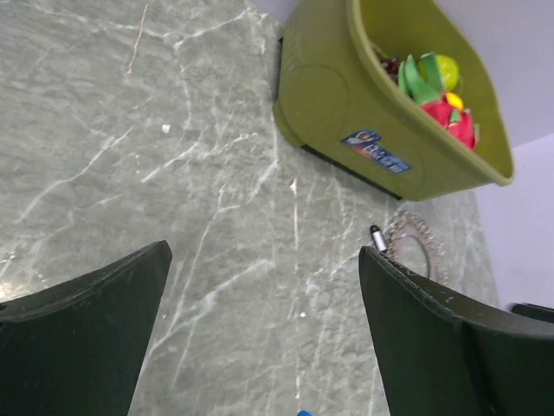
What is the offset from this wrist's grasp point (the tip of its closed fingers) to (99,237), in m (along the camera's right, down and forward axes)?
(-0.143, 0.006, 0.135)

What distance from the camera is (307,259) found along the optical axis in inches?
16.75

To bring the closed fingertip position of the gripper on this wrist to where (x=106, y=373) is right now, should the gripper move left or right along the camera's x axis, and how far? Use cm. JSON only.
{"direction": "left", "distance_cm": 4.3}

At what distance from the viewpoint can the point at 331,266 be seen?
0.448 meters

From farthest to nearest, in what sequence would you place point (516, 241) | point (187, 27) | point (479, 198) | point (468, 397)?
point (479, 198) → point (516, 241) → point (187, 27) → point (468, 397)

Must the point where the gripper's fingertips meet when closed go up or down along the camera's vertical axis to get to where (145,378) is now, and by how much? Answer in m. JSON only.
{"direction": "down", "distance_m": 0.120}

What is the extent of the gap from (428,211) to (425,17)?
13.40 inches

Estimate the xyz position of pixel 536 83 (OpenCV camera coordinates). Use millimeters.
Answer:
(508, -247, 654)

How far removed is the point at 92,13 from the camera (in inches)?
13.41

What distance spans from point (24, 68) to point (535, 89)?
833 millimetres

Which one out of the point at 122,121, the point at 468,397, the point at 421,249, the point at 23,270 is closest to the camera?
the point at 468,397

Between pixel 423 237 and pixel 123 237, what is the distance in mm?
522

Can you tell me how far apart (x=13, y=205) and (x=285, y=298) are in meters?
0.269

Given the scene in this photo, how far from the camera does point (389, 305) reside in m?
0.108

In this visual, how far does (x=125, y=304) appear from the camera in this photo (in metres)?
0.107

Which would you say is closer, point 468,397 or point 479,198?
point 468,397

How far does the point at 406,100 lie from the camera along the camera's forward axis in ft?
1.134

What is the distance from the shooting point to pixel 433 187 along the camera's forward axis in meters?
0.524

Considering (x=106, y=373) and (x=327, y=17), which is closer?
(x=106, y=373)

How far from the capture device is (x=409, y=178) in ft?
1.656

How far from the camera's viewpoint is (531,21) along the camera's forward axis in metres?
0.541

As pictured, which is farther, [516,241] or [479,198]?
[479,198]

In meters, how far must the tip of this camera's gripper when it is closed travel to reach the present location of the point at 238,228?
0.228

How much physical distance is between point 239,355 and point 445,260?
483 millimetres

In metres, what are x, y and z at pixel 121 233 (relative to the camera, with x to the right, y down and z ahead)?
(-0.136, 0.021, 0.297)

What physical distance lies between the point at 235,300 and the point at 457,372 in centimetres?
29.6

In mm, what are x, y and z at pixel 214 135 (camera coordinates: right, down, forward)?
(-71, -86, 392)
